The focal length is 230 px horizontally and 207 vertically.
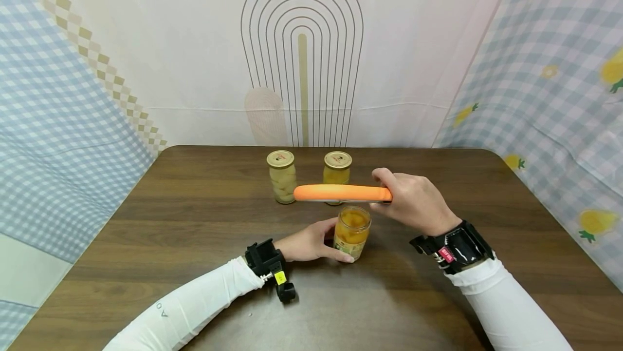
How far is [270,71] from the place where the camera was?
1.703 feet

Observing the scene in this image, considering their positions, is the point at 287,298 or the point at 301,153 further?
the point at 301,153

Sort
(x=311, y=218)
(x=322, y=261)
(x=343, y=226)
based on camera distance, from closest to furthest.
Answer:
(x=343, y=226), (x=322, y=261), (x=311, y=218)

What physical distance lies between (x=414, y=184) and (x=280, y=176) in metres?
0.263

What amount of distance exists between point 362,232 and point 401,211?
0.075 meters

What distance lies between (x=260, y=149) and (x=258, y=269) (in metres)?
0.436

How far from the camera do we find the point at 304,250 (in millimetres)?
397

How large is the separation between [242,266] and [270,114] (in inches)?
16.55

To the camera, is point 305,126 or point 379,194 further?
point 305,126

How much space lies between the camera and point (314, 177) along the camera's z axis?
1.975ft

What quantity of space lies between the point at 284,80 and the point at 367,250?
1.477ft

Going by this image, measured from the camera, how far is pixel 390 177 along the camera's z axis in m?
0.329

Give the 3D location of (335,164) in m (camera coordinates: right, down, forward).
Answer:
(0.050, -0.025, 0.452)

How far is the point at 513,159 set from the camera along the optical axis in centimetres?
61.9

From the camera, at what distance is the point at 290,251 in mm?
395

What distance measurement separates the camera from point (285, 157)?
46.8 centimetres

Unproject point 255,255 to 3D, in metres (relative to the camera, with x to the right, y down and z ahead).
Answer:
(-0.088, 0.144, 0.381)

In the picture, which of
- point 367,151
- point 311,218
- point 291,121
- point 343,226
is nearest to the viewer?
point 343,226

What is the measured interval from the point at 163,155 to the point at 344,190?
2.009 feet

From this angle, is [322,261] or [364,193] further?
[322,261]

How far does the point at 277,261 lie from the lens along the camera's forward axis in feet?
1.262

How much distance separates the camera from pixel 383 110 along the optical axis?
0.626 metres

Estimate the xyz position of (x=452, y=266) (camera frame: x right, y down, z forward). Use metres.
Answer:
(0.209, 0.146, 0.340)
